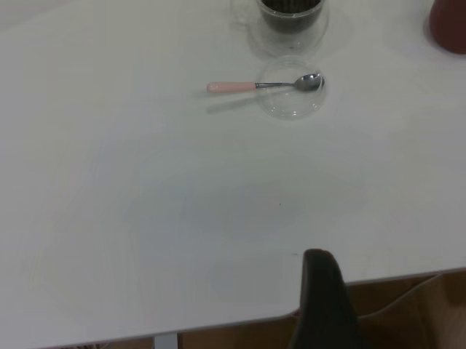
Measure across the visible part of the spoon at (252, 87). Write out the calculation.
True span ≈ 14.1 cm
Edges: (210, 91), (324, 81)
Apparent span = √((324 − 210)² + (91 − 81)²) = 114 px
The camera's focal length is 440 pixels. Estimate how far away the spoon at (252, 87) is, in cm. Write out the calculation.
Distance = focal length × true span / apparent span = 440 × 14.1 / 114 = 54.4 cm
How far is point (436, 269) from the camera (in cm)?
44.8
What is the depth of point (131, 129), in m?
0.55
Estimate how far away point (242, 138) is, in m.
0.53
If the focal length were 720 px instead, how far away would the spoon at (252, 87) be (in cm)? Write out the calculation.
Distance = focal length × true span / apparent span = 720 × 14.1 / 114 = 89.1 cm
